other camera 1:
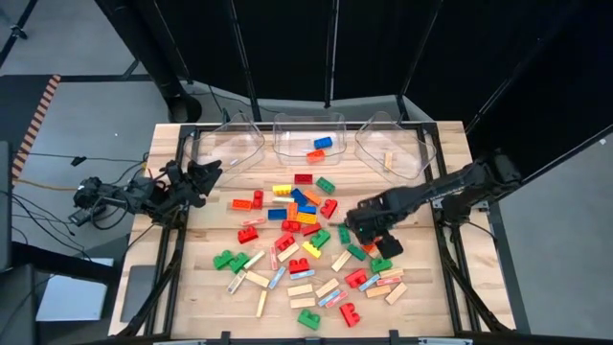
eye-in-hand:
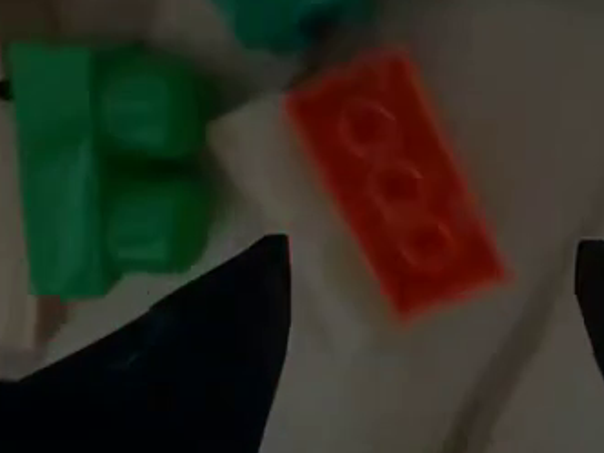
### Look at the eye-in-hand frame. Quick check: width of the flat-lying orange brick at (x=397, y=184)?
3.0 centimetres

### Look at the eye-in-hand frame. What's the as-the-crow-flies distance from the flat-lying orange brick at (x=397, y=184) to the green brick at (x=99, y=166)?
6.8 centimetres

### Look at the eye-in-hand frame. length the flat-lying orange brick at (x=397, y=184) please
6.2 centimetres

